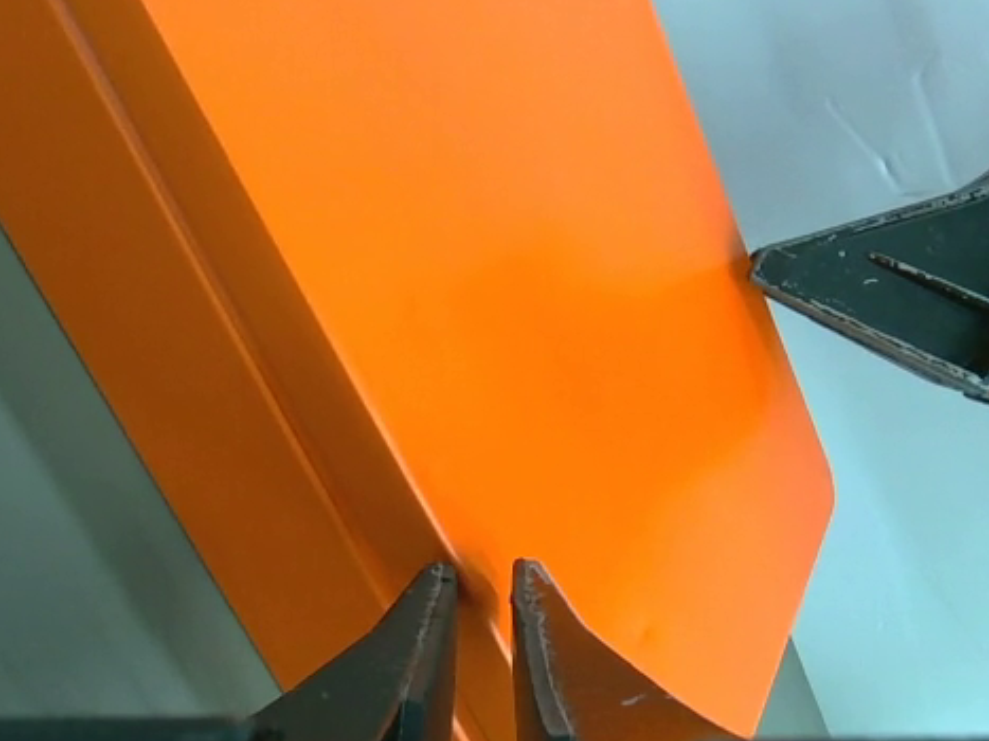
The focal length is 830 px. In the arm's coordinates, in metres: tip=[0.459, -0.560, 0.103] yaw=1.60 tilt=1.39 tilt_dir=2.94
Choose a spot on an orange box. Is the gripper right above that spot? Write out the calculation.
Orange box: pixel (373, 233)
Spot straight below the gripper: (277, 625)
Gap right in the image ≈ -0.038 m, ignoring height (the point only appears right of the landing spot because of the viewpoint)
Gap up in the image ≈ 0.051 m
Image right, in the arm's axes = (cos(yaw), sin(yaw)) = (cos(1.60), sin(1.60)) = (-0.029, 1.000)
Image up, in the arm's axes = (-sin(yaw), cos(yaw)) = (-1.000, -0.029)
Move = gap right × image right + gap up × image up = -0.038 × (-0.029, 1.000) + 0.051 × (-1.000, -0.029) = (-0.050, -0.039) m
Goal = tip + move = (0.459, -0.560) + (-0.050, -0.039) = (0.409, -0.599) m
Length of the move = √((-0.050)² + (-0.039)²) = 0.063 m
Lined up (within 0.02 m)? 0.063 ≥ 0.02, so no
